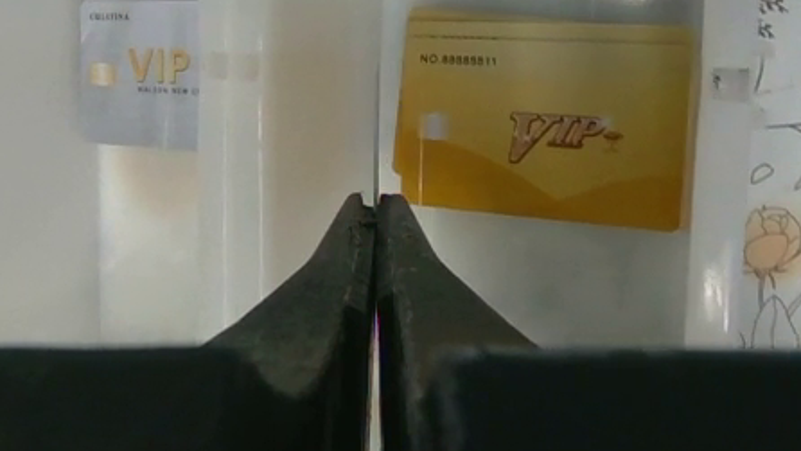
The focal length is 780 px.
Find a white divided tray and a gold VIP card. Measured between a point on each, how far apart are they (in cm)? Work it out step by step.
White divided tray: at (90, 243), depth ≈ 30.8 cm
Gold VIP card: at (545, 103), depth ≈ 23.3 cm
Gap in the image plane ≈ 17.3 cm
Depth gap = 30.8 - 23.3 = 7.5 cm
Total distance = sqrt(gap in the image plane^2 + depth gap^2) = sqrt(17.3^2 + 7.5^2) = 18.9 cm
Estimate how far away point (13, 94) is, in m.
0.269
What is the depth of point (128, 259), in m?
0.309
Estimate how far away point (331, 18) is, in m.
0.222
